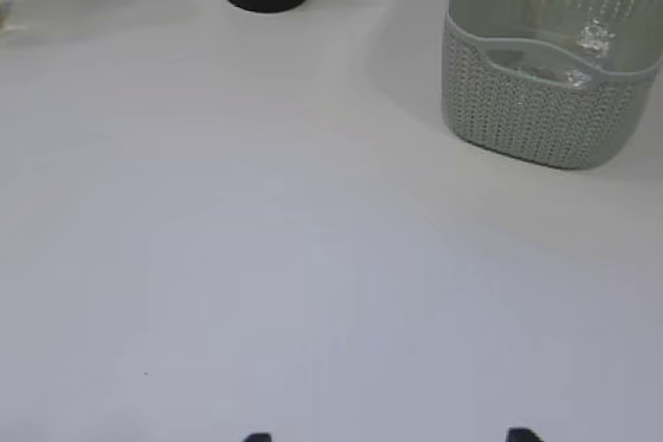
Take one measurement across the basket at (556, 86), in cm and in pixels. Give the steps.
True span ≈ 14.2 cm
Edges: (442, 84), (652, 84)
Span in the image = 652 − 442 = 210 px
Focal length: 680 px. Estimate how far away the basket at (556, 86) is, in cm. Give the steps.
Distance = focal length × true span ÷ span in the image = 680 × 14.2 ÷ 210 = 46.0 cm
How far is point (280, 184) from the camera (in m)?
0.481
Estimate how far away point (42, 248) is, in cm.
43.3
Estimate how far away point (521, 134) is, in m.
0.491
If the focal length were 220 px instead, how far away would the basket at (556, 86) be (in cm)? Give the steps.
Distance = focal length × true span ÷ span in the image = 220 × 14.2 ÷ 210 = 14.9 cm
